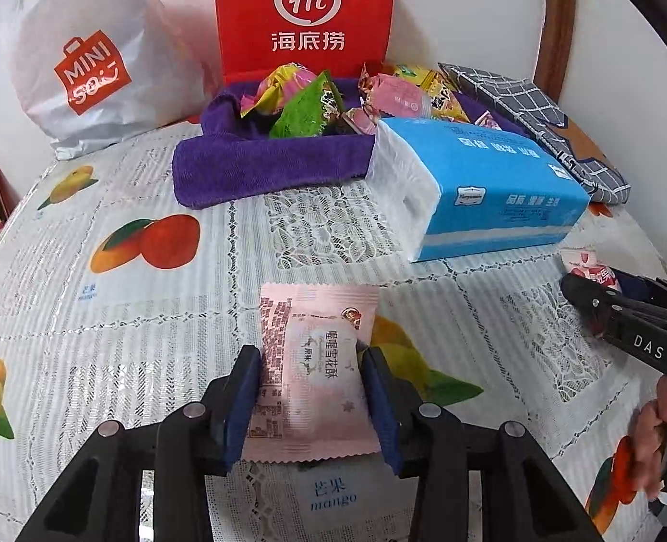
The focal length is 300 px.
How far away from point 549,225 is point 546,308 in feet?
0.197

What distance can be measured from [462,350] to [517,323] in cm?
4.5

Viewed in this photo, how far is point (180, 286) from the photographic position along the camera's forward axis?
14.4 centimetres

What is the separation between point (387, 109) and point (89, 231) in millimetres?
239

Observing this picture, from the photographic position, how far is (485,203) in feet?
0.453

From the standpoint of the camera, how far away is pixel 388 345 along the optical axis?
0.436 feet

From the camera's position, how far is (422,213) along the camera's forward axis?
14.7 cm

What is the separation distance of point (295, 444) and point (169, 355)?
72mm

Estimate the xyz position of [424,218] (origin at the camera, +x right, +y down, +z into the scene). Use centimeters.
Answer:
(4.7, -2.7, 14.5)

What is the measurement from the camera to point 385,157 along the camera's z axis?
0.587 ft

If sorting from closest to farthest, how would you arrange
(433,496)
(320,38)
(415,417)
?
(433,496)
(415,417)
(320,38)

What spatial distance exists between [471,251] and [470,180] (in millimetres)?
55

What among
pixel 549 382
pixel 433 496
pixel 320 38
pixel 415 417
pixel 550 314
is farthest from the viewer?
pixel 320 38

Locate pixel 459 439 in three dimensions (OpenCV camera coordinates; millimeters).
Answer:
(34, 43, 63)

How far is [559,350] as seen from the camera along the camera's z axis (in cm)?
13.1

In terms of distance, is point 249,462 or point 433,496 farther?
point 249,462

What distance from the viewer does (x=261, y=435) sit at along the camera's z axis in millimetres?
94

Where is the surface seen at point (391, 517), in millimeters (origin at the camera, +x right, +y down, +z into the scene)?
(24, 90, 79)

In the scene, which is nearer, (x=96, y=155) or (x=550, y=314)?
(x=550, y=314)

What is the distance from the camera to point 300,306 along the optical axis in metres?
0.120

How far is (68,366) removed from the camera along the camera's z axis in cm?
10.2

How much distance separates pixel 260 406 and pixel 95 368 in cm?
9.2

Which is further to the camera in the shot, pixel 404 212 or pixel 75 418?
pixel 404 212
